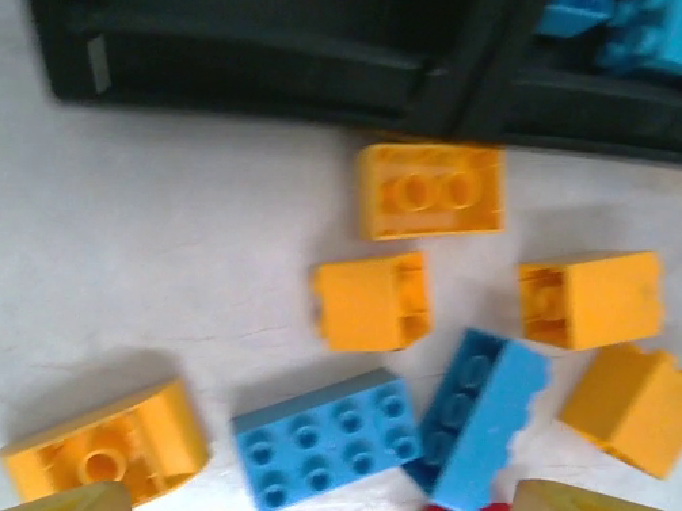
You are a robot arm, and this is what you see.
If y increases upward from the bottom of the image, is the y of the yellow lego at 141,442 minus the y of the yellow brick at 585,301 negative or positive? -> negative
In a photo editor, should I drag the blue brick at 304,446 right or left to bring it horizontally closer to the yellow brick at 585,301? -> right
Is it false or true that the yellow lego at 141,442 lies on the side of the yellow brick at 585,301 opposite the left? -> false
Viewed from the camera, which direction does the yellow lego at 141,442 move if it trades places with the blue brick at 304,446: right or left? -> right
